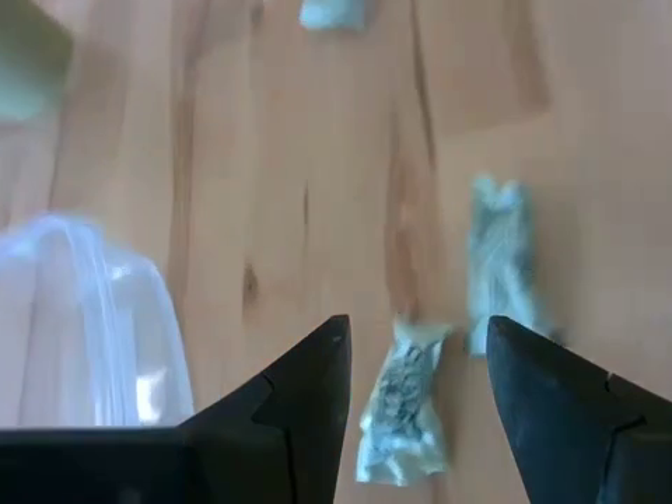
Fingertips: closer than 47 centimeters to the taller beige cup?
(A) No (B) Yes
B

